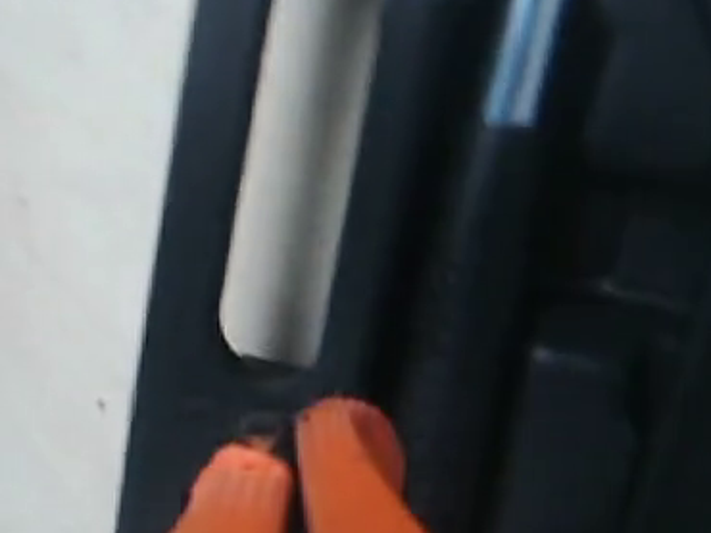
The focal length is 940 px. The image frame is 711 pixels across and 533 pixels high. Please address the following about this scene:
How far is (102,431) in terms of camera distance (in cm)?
23.7

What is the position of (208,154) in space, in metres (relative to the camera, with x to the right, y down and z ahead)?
(-0.029, -0.022, 0.191)

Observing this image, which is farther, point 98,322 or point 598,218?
point 98,322

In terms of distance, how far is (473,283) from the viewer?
17.4cm

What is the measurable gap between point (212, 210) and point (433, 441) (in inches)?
2.45

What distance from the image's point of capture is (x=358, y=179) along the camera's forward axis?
176mm

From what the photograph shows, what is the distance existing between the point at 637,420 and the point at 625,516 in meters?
0.018

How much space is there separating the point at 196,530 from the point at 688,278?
0.374 ft

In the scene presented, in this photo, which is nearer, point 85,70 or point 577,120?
point 577,120

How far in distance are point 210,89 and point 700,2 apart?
89mm

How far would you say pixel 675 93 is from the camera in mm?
159

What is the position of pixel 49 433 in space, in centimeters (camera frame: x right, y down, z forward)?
(-7.7, 4.3, 24.3)

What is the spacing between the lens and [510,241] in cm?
17.1

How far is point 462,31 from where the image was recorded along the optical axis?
165mm

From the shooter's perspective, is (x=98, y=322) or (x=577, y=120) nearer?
(x=577, y=120)

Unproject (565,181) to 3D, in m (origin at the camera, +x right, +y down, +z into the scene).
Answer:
(0.037, -0.015, 0.170)

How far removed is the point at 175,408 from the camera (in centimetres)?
20.1

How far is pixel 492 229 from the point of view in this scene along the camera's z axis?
17.1cm

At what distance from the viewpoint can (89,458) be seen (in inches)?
9.47

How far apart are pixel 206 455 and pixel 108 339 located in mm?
47
